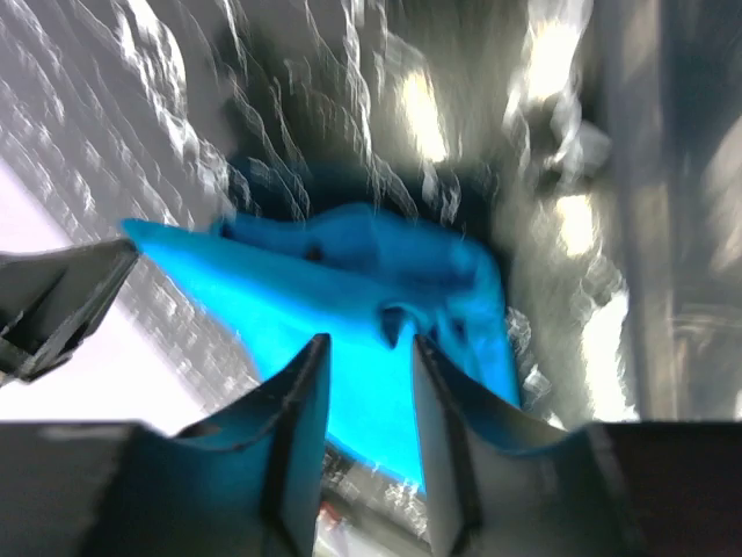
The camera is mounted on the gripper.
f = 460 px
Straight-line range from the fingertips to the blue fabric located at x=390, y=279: 0.055 m.
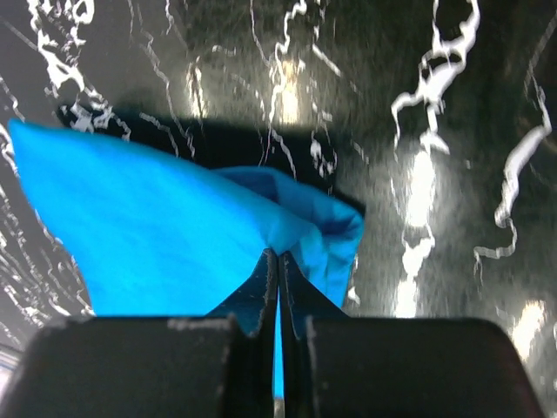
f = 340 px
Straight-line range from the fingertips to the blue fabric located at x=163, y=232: 0.100 m.
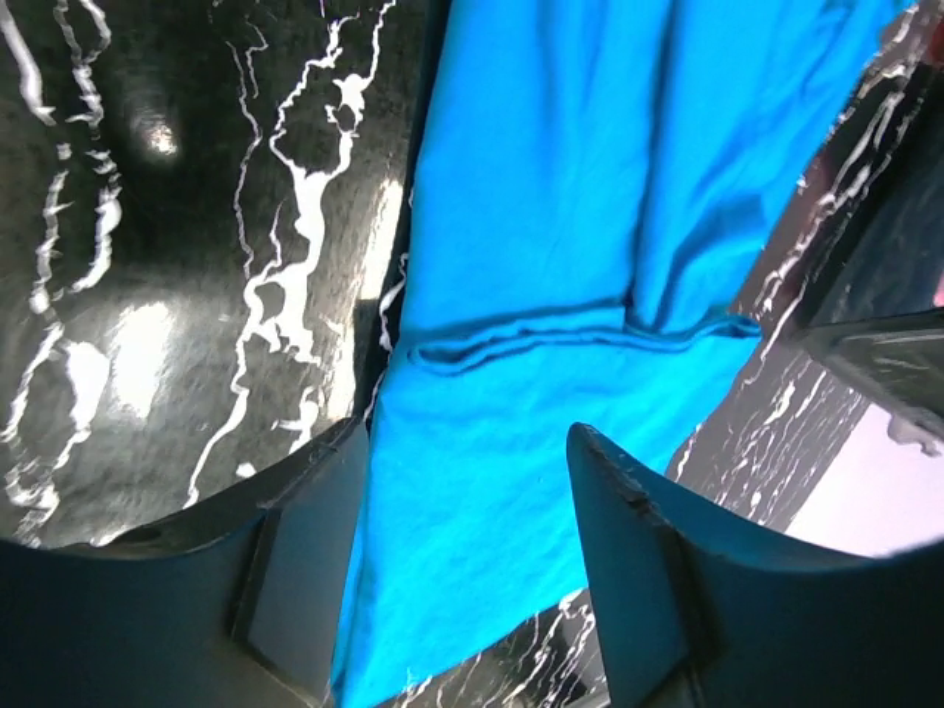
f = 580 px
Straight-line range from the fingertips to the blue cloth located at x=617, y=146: 0.130 m.
